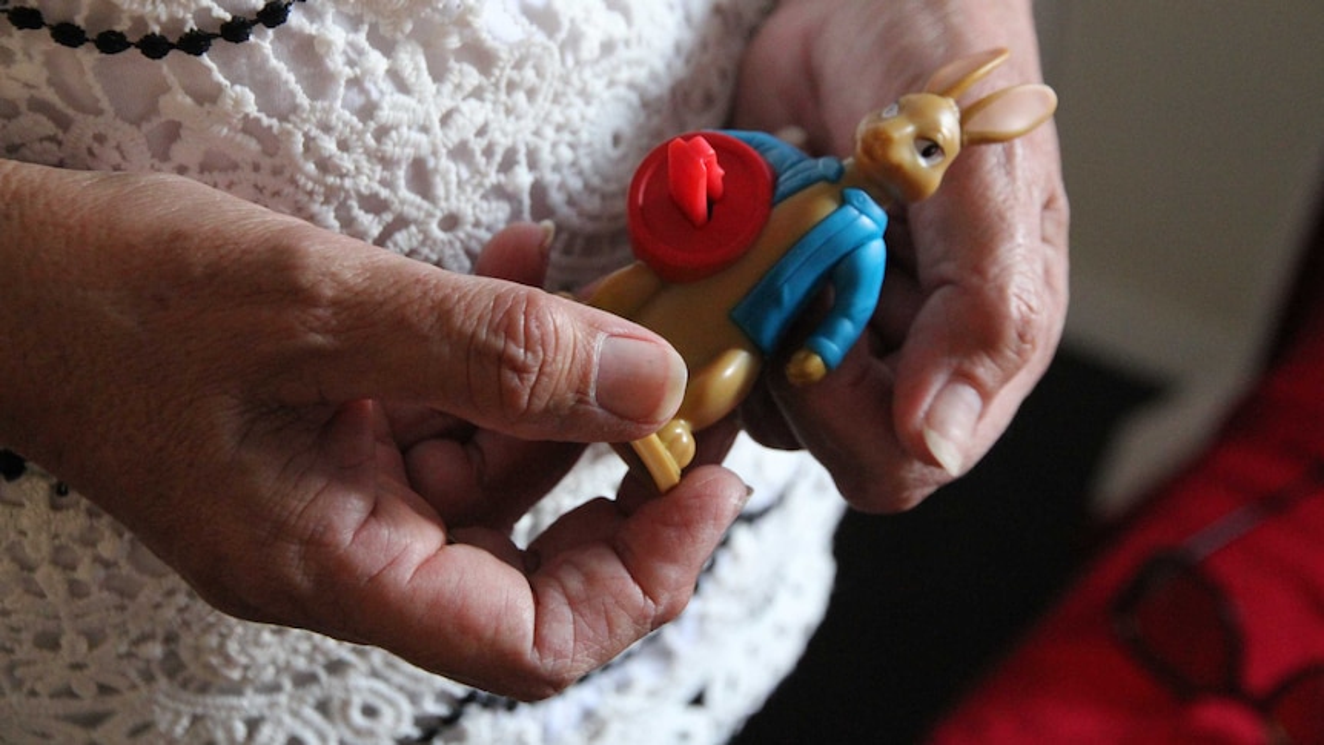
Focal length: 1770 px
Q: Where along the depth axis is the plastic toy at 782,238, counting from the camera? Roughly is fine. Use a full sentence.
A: The plastic toy at 782,238 sits 193 mm from the camera.
